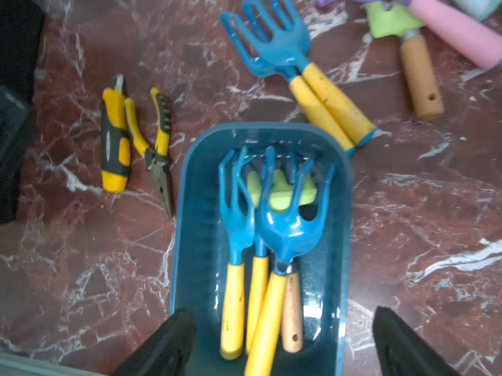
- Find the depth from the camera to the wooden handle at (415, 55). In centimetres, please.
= 22.6
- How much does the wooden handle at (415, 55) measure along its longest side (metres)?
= 0.084
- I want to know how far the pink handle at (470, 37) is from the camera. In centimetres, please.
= 21.8
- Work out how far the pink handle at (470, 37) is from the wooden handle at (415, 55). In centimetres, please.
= 5.1
